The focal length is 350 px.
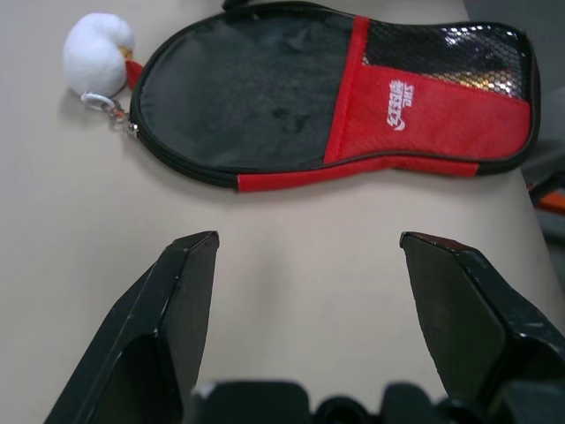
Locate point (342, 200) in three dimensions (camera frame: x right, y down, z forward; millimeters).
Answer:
(37, -8, 214)

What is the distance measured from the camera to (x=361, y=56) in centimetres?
24.2

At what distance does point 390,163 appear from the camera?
210 mm

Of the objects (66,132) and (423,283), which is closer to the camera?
(423,283)

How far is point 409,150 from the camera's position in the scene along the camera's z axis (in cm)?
20.9

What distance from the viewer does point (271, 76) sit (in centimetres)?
24.8

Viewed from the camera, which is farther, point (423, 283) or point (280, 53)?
point (280, 53)

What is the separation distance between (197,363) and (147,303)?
2.1 cm

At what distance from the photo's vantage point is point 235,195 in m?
0.222

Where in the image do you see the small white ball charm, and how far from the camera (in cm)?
(97, 51), 23.9 cm

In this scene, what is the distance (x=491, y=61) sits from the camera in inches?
9.11

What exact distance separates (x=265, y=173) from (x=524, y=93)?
174 millimetres

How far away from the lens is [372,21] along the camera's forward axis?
0.252 m

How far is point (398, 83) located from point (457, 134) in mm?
51

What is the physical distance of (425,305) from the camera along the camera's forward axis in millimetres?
87

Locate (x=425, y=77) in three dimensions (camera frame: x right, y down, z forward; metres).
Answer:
(0.094, -0.090, 0.229)

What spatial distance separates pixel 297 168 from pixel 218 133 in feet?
0.200
